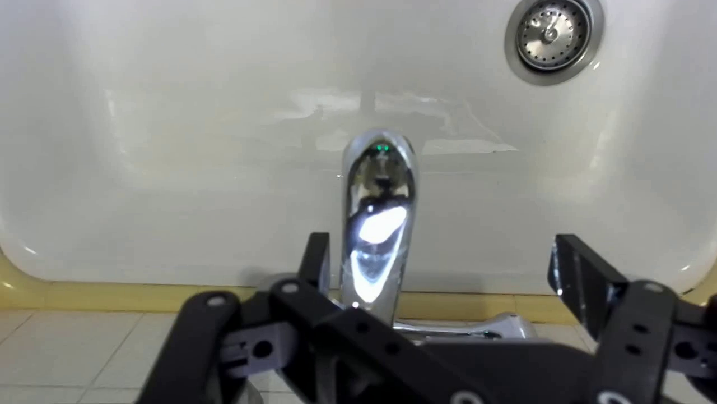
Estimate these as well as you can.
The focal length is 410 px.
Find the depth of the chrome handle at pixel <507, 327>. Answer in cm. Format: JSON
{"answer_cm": 27.3}

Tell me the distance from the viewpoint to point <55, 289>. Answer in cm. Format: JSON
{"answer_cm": 42.3}

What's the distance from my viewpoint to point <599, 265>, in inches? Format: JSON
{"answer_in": 5.1}

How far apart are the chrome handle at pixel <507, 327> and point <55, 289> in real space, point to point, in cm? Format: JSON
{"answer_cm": 43.9}

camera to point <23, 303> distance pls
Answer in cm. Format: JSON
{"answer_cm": 41.9}

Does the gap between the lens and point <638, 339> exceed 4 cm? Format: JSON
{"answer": true}

